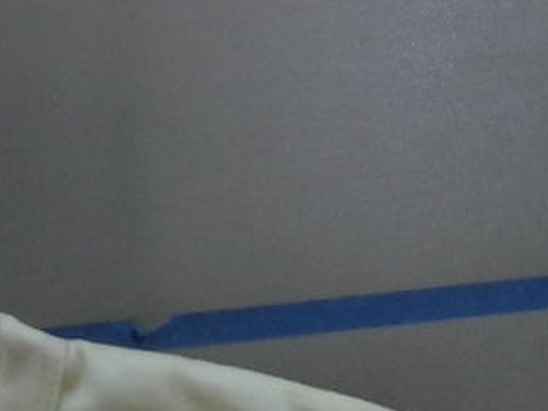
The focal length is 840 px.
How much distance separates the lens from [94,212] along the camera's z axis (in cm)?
26.9

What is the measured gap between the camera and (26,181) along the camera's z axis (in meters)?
0.274

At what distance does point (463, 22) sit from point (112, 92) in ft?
0.397

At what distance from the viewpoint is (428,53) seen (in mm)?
280

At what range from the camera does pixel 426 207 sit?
0.864ft

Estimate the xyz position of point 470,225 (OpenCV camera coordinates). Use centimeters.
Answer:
(6.1, 0.6, 26.1)

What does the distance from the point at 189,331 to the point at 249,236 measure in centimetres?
3.3

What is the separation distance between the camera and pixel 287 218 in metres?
0.265

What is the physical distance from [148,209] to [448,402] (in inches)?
4.23

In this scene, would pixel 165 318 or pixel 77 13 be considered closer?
pixel 165 318

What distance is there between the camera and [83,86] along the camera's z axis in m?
0.284

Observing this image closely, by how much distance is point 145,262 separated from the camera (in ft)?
0.864

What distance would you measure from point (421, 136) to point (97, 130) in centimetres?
10.5

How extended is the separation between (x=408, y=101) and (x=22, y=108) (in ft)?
0.414

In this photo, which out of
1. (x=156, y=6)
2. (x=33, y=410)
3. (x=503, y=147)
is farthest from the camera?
(x=156, y=6)

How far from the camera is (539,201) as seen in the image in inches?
10.30

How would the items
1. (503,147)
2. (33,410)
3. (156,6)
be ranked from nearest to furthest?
(33,410) < (503,147) < (156,6)

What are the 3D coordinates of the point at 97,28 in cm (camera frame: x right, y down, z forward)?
(-6.0, -6.1, 29.1)

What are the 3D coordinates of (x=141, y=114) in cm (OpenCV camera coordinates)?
(-4.3, -3.0, 27.9)

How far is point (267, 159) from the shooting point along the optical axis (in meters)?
0.272

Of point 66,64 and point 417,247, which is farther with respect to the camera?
point 66,64

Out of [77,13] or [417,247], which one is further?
[77,13]

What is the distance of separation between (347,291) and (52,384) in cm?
8.8
